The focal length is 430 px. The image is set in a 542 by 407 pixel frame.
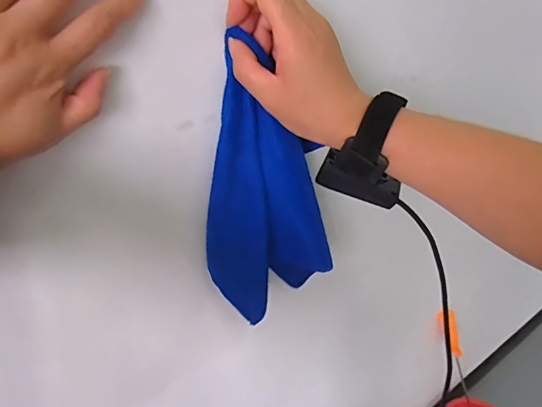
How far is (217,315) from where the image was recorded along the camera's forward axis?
472mm

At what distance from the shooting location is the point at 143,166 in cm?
34.8

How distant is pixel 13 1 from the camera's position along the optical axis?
0.224 meters

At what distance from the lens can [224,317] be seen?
1.570 ft

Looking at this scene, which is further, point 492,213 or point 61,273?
point 61,273

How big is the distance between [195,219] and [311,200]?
0.110 meters

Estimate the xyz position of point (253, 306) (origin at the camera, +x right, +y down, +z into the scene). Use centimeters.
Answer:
(-1.8, 10.3, 43.4)

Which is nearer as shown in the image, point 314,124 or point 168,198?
point 314,124

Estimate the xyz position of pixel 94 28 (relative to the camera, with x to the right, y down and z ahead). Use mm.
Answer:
(-103, -102, 253)

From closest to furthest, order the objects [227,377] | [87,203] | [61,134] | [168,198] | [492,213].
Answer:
[61,134]
[492,213]
[87,203]
[168,198]
[227,377]

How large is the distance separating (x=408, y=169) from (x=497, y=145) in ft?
0.199

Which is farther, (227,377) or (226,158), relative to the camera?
(227,377)

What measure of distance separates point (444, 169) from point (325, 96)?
0.097m

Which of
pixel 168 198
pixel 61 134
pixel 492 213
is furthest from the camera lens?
pixel 168 198

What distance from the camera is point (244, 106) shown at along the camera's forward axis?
0.347 metres

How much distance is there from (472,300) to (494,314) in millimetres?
63

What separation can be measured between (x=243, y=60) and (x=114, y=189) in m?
0.140

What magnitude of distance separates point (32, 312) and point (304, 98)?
0.263 metres

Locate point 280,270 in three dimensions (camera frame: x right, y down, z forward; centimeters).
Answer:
(1.0, 6.9, 44.6)

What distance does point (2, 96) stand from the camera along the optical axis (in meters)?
0.231

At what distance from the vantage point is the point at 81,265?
35.3 cm

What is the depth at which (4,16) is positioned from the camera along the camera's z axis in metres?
0.223

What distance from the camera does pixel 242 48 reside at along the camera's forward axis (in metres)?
0.326
